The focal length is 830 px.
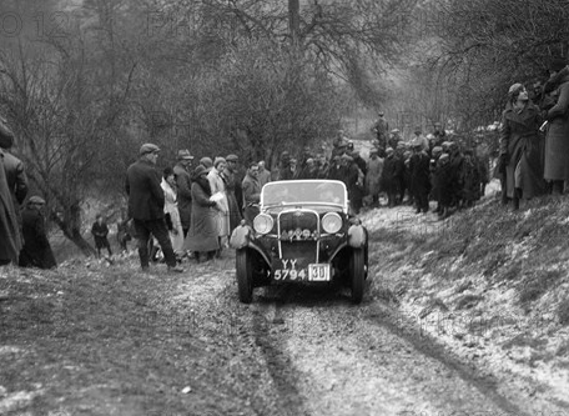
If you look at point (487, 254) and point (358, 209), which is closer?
point (487, 254)

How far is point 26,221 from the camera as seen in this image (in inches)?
450

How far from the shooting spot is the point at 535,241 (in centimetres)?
988

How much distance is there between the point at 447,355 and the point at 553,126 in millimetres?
4646

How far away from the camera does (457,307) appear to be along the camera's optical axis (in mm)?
9183

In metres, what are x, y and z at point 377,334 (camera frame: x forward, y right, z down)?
(8.33, 0.93, 1.26)

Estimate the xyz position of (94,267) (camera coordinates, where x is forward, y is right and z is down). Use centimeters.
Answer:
(1284, -295, 93)

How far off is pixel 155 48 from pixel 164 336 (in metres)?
26.0

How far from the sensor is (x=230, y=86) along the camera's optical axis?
2567cm

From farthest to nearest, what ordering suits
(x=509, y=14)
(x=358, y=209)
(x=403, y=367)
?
(x=358, y=209) > (x=509, y=14) > (x=403, y=367)

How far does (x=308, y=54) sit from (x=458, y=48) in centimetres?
1547

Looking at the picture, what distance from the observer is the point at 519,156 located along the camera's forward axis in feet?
39.6

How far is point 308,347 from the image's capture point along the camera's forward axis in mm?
7815

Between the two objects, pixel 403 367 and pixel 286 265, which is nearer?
pixel 403 367

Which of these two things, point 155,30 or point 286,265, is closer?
point 286,265

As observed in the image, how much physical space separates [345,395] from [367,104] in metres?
24.4

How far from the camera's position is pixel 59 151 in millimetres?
28707

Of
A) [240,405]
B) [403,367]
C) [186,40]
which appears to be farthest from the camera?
[186,40]

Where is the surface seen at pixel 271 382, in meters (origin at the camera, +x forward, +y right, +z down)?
(6.58, -0.10, 1.38)

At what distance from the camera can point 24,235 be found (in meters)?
11.5

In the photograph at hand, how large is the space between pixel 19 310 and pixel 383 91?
80.0 ft

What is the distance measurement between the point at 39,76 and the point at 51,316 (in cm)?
2352

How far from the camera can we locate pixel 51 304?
26.6 ft
